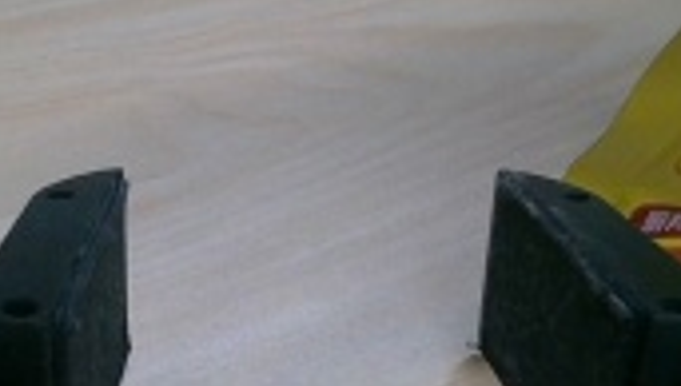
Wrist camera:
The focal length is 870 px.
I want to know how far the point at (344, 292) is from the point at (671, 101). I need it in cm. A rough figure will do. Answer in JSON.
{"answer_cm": 8}
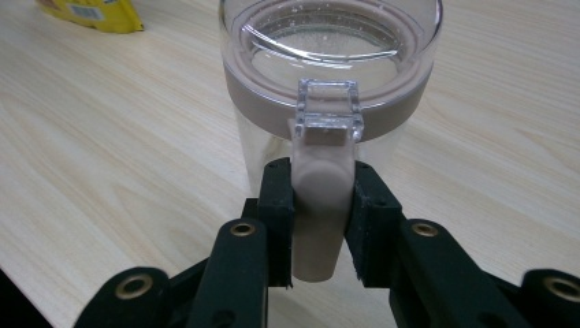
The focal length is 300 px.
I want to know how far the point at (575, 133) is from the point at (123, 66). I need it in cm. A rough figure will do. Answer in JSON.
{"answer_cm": 35}
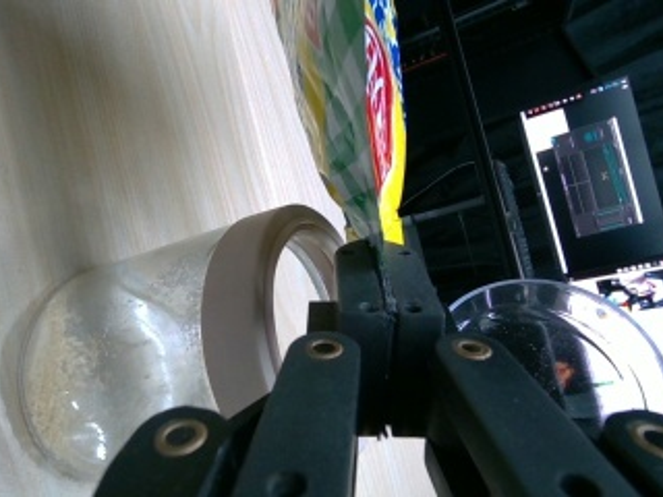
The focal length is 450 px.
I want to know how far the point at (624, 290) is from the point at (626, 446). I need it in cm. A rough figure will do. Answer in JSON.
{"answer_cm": 191}
